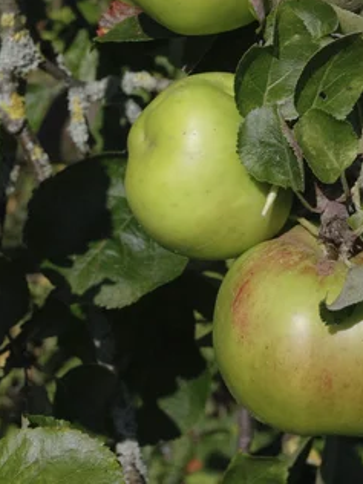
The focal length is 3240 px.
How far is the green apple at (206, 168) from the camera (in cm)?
113.5
